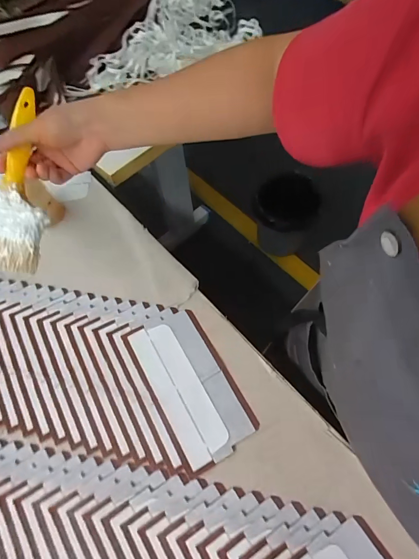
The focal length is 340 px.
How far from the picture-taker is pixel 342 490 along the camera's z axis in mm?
446

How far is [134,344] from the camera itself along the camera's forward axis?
1.829 feet

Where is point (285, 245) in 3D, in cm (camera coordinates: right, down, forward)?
(35.7, -15.4, 157.0)

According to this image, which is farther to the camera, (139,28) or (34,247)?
(139,28)

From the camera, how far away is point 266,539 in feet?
1.386

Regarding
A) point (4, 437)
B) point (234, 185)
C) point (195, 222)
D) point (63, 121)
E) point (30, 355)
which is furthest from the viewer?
point (195, 222)

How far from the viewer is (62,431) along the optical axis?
0.504 metres

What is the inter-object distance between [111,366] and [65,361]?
80 mm

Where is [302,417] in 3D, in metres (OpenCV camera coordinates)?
(0.141, 0.208, 0.490)

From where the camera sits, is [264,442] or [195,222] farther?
[195,222]

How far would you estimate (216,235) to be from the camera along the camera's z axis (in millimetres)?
1573

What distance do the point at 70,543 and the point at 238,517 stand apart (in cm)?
22.9

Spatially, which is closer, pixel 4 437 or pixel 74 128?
pixel 74 128

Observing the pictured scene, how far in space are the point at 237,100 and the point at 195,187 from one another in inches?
47.51

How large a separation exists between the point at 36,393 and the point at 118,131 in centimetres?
42.0

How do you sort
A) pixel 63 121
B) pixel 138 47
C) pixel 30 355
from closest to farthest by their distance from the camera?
pixel 63 121
pixel 30 355
pixel 138 47

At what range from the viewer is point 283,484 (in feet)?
1.490

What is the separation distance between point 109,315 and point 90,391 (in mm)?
132

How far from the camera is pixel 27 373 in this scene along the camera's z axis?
0.548 metres

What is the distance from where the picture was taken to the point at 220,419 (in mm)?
497

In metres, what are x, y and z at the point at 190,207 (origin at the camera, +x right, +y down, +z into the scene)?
(-0.085, -0.314, 1.515)

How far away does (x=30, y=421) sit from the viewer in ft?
1.695

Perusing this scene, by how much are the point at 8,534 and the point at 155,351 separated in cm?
31.3
